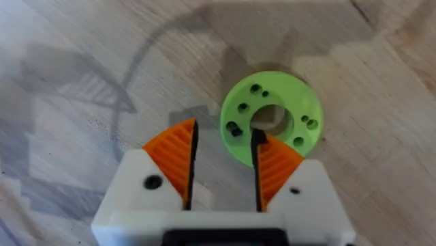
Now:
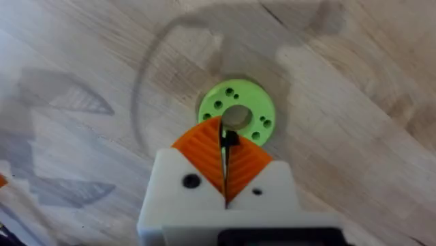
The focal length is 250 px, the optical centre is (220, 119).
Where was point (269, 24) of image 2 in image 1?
[351, 21]
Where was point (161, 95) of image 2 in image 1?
[198, 96]
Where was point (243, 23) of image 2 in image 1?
[318, 16]
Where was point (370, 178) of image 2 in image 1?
out of view
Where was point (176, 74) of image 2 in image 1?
[221, 71]
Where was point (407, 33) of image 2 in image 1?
out of view
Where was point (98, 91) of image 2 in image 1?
[120, 82]
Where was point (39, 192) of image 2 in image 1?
[32, 196]
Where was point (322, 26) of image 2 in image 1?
[420, 31]
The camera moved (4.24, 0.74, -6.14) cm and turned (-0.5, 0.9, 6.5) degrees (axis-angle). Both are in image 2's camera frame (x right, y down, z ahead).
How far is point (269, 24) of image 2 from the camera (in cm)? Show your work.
Same point in image 1: (351, 21)
Lens distortion: small
With the camera's turn undone = (351, 21) rotated by (0.5, -0.9, -6.5) degrees = (335, 5)
Disparity in x = 335 − 269 = 66 px
Pixels from centre = 335 − 220 = 115 px
Depth = (focal length × move right − pixels from centre × move ahead) ÷ disparity = (250 × 4.24 − 115 × (-6.14)) ÷ 66 = (1060 − (-706.1)) ÷ 66 = 1766.1 ÷ 66 = 26.8 cm
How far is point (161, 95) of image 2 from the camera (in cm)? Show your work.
Same point in image 1: (198, 96)
Lens distortion: small
With the camera's turn undone = (198, 96) rotated by (0.5, -0.9, -6.5) degrees = (191, 97)
Disparity in x = 191 − 161 = 30 px
Pixels from centre = 191 − 220 = -29 px
Depth = (focal length × move right − pixels from centre × move ahead) ÷ disparity = (250 × 4.24 − (-29) × (-6.14)) ÷ 30 = (1060 − 178.06) ÷ 30 = 881.94 ÷ 30 = 29.4 cm
